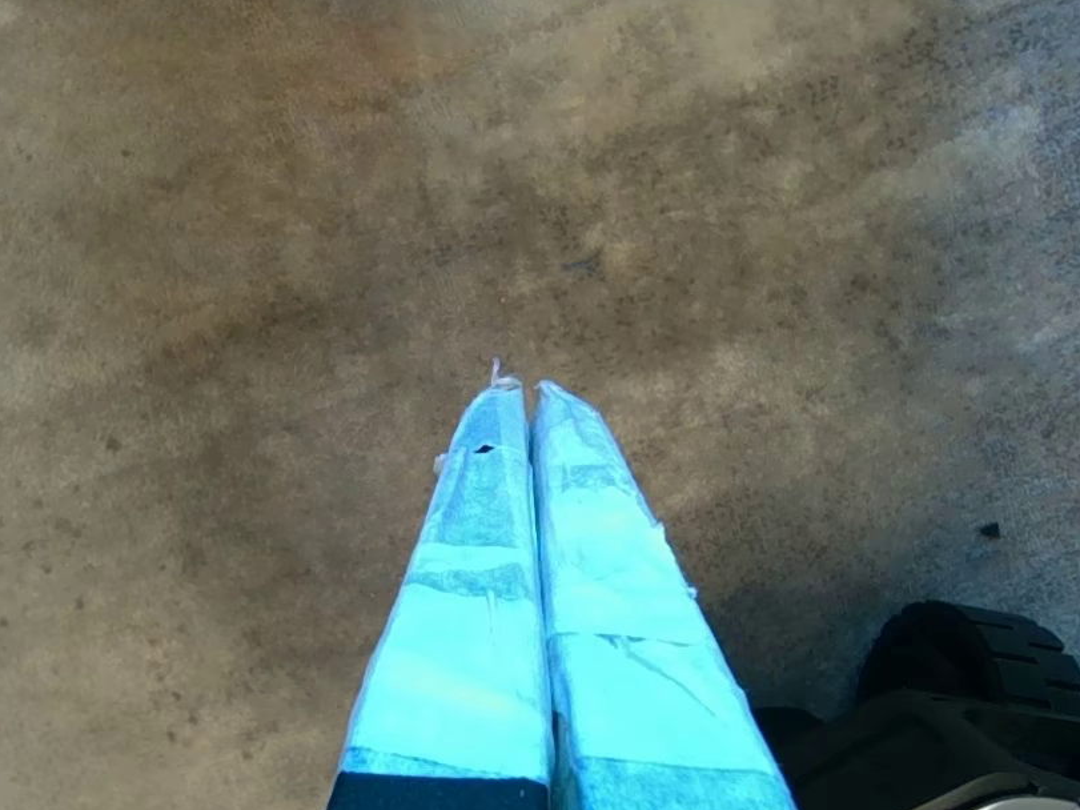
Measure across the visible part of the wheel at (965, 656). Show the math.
True size ≈ 11.7 cm
Opposite edges: (871, 650), (1076, 664)
Size in pixels = √((1076 - 871)² + (664 - 650)²) = 205 px
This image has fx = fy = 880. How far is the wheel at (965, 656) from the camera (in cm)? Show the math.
Depth = focal length × true size / size in pixels = 880 × 11.7 / 205 = 50.2 cm
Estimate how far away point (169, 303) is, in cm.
52.0
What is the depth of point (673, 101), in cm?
49.4
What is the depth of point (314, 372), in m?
0.53
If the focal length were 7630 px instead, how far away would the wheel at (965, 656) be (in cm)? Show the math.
Depth = focal length × true size / size in pixels = 7630 × 11.7 / 205 = 435.5 cm
